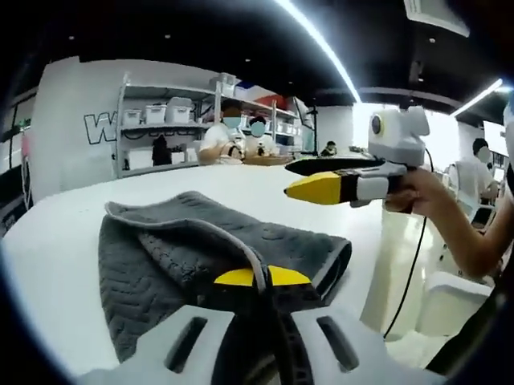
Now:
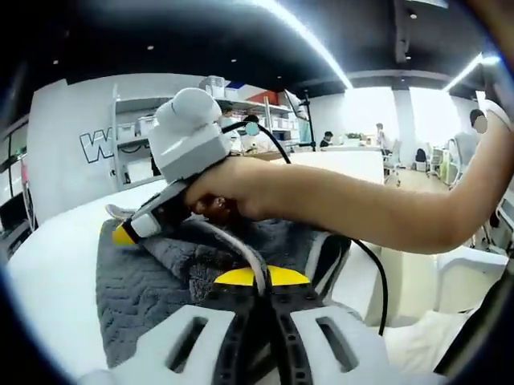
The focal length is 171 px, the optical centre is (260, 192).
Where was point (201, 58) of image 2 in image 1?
[216, 53]
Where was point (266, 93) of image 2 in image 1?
[275, 96]
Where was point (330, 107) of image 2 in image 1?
[336, 119]
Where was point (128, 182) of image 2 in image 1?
[127, 168]
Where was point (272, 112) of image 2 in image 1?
[278, 116]
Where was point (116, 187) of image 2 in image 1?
[115, 172]
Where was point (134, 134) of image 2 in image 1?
[139, 121]
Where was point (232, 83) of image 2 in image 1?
[242, 82]
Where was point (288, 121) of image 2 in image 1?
[293, 127]
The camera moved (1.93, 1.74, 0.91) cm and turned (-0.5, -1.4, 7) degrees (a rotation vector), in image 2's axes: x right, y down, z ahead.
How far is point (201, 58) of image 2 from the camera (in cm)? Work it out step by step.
In image 1: (216, 53)
Lens distortion: too large to triangulate
Depth ~ 223.5 cm
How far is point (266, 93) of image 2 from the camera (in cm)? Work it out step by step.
In image 1: (275, 96)
Lens distortion: too large to triangulate
Depth ~ 428.9 cm
